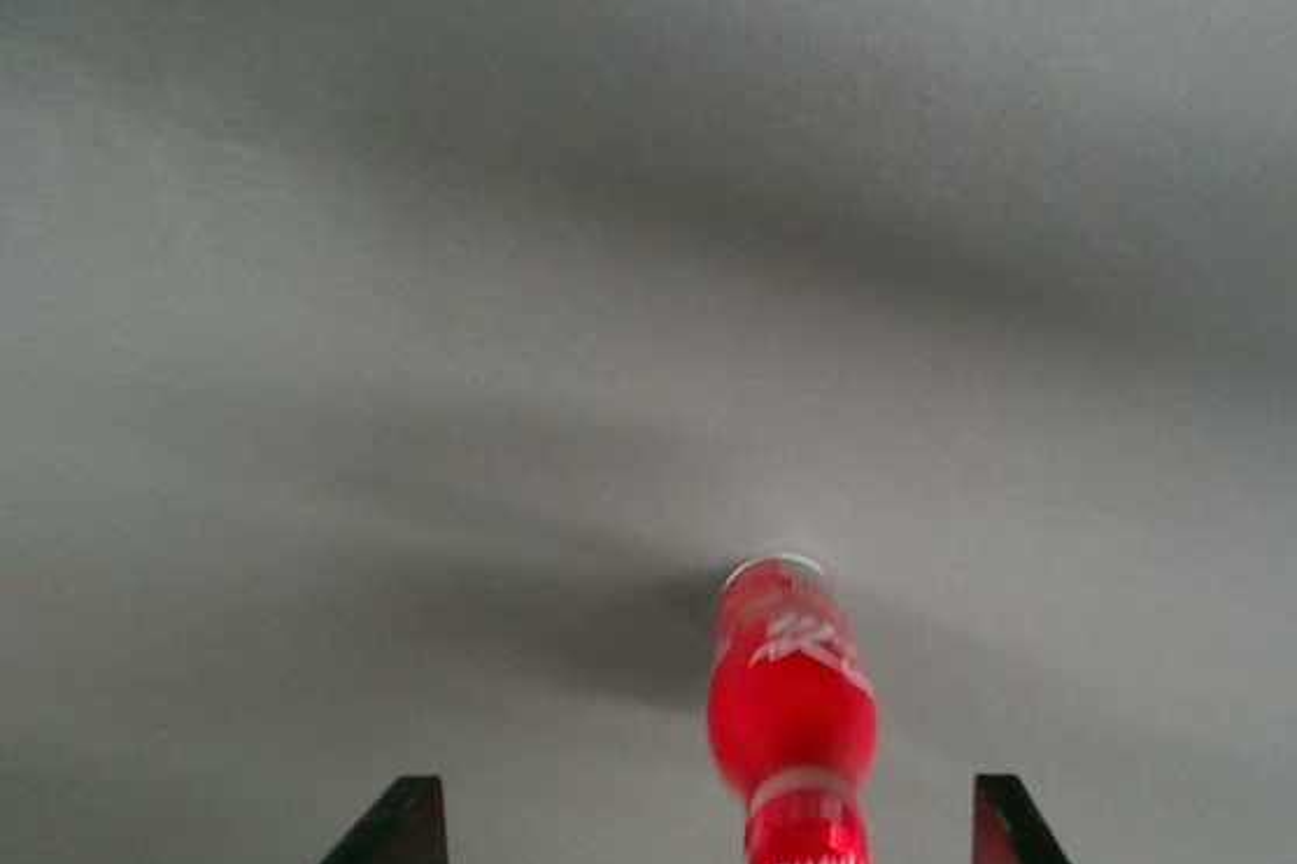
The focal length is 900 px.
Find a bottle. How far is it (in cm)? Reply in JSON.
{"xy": [795, 727], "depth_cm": 23.1}
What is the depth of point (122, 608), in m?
0.358
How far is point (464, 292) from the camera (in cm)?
34.0
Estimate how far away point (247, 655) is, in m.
0.363
